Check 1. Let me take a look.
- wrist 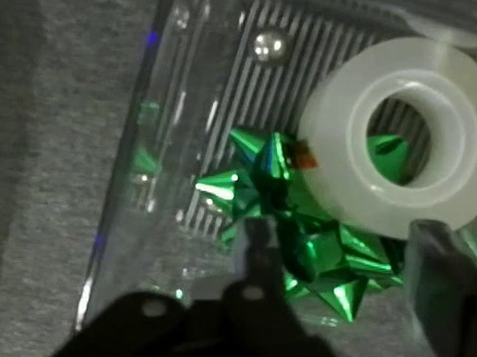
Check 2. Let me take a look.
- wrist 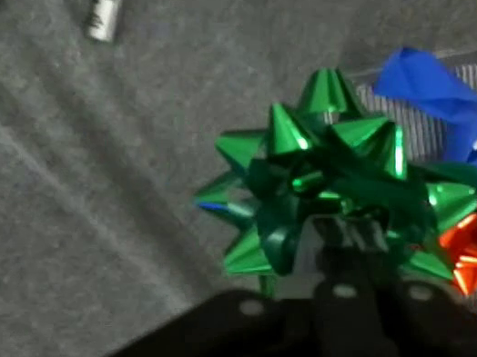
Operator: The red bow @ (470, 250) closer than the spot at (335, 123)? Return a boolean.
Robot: False
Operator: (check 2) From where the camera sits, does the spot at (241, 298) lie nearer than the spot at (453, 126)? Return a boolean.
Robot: True
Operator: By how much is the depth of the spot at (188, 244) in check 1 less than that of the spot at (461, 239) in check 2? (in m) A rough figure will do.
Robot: 0.10
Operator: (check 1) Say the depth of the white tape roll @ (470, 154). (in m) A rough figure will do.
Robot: 0.18
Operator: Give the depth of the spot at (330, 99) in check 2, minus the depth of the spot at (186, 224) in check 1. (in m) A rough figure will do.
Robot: -0.04
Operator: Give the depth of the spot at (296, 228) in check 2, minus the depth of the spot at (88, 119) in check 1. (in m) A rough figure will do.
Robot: -0.04
